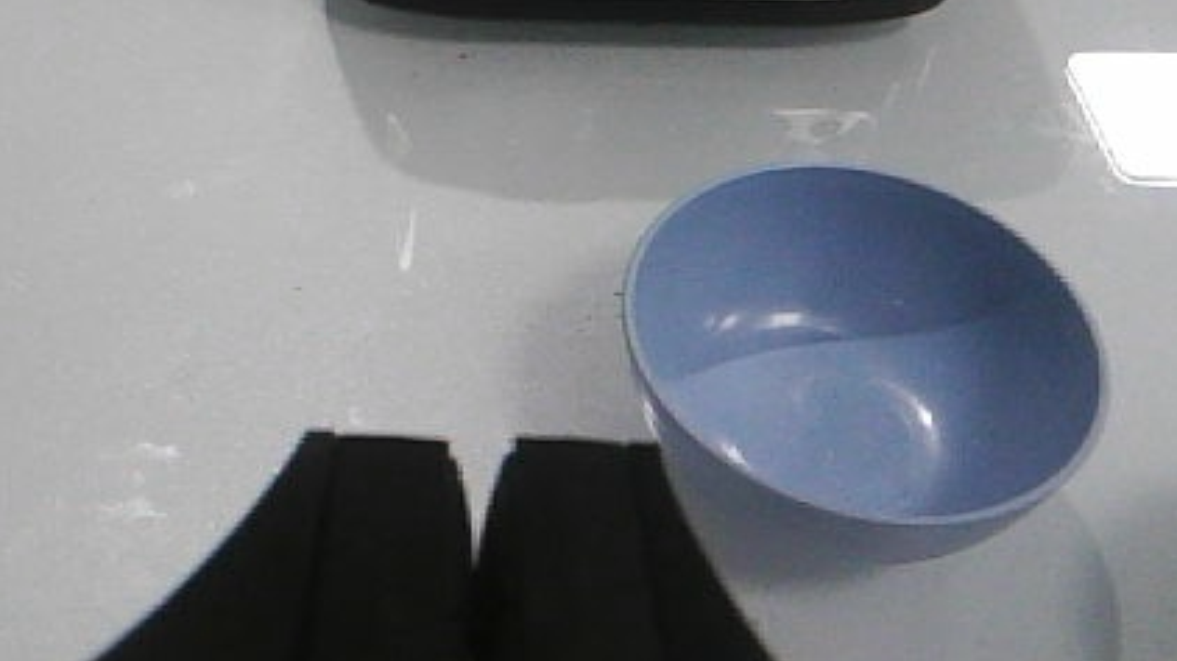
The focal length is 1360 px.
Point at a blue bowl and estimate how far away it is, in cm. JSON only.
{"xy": [854, 350], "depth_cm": 44.6}
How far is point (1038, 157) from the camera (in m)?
0.525
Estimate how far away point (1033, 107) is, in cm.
54.5
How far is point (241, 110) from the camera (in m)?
0.534
